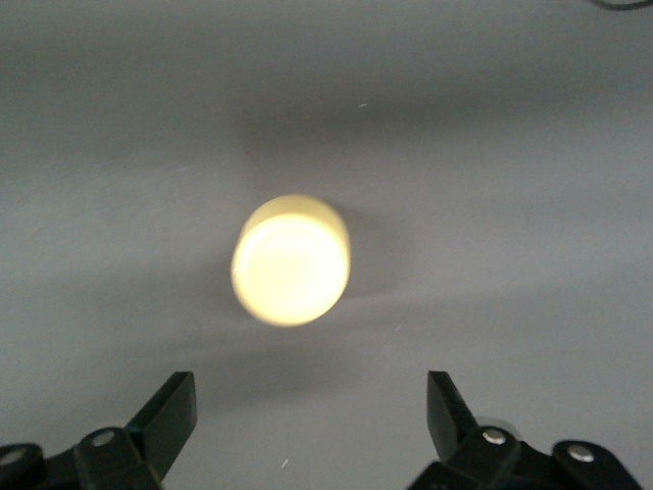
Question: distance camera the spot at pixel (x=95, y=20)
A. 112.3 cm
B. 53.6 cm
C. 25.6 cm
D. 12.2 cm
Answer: C

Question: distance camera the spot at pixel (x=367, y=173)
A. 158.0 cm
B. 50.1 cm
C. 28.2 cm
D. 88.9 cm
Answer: C

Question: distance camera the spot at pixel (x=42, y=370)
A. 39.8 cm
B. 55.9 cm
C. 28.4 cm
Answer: C

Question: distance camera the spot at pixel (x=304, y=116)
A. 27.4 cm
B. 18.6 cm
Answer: A

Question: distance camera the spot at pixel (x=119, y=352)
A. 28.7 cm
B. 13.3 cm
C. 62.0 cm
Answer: A

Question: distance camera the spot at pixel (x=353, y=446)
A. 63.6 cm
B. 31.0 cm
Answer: B

